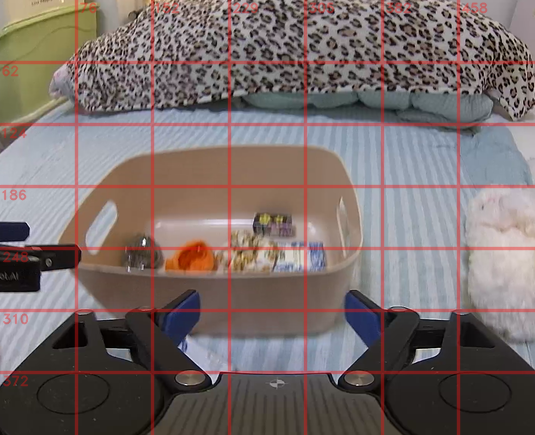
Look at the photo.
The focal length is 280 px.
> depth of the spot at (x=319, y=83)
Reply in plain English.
The range from the camera to the spot at (x=319, y=83) is 23.9 inches.
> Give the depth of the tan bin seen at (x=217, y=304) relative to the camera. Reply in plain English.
In this image, the depth of the tan bin seen at (x=217, y=304) is roughly 8.7 inches.
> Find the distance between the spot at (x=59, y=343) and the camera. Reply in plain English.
The distance between the camera and the spot at (x=59, y=343) comes out to 2.5 inches.
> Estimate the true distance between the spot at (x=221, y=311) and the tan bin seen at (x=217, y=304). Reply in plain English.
A string stretched from the spot at (x=221, y=311) to the tan bin seen at (x=217, y=304) would measure 0.5 inches.
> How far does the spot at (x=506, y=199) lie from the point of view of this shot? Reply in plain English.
The distance between the camera and the spot at (x=506, y=199) comes out to 10.0 inches.
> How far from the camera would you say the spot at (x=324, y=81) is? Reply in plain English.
The spot at (x=324, y=81) sits 23.7 inches from the camera.
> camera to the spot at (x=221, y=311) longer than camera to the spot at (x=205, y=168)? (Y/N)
N
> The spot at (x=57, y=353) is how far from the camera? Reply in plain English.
Measured from the camera, the spot at (x=57, y=353) is 2.2 inches away.
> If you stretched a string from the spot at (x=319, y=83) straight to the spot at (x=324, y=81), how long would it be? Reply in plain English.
Going straight from the spot at (x=319, y=83) to the spot at (x=324, y=81) covers 0.6 inches.
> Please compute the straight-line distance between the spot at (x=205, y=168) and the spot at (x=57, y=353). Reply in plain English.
The distance from the spot at (x=205, y=168) to the spot at (x=57, y=353) is 12.8 inches.
